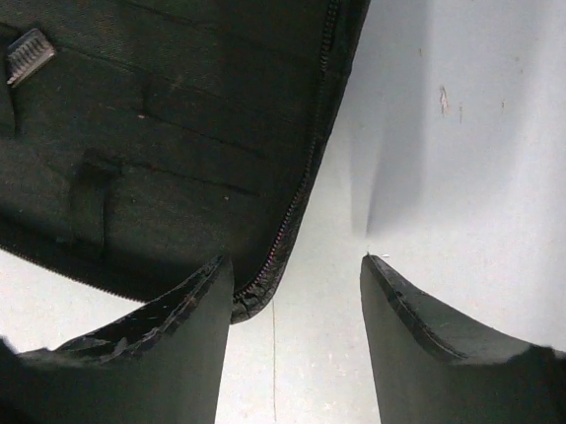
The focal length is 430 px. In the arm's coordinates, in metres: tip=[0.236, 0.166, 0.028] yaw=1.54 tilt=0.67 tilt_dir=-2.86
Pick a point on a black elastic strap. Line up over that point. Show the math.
Black elastic strap: pixel (99, 171)
Spot straight below the gripper: (306, 250)
Offset right in the image ~ -0.082 m
Offset up in the image ~ 0.029 m
Image right, in the arm's axes = (cos(yaw), sin(yaw)) = (cos(1.54), sin(1.54)) = (0.031, 1.000)
Image up, in the arm's axes = (-sin(yaw), cos(yaw)) = (-1.000, 0.031)
Move = offset right * image right + offset up * image up = -0.082 * (0.031, 1.000) + 0.029 * (-1.000, 0.031) = (-0.032, -0.081) m
New position = tip + move = (0.236, 0.166) + (-0.032, -0.081) = (0.204, 0.085) m
Distance to move = sqrt((-0.032)**2 + (-0.081)**2) = 0.087 m
Lined up to begin with (within 0.02 m)? 0.087 >= 0.02, so no
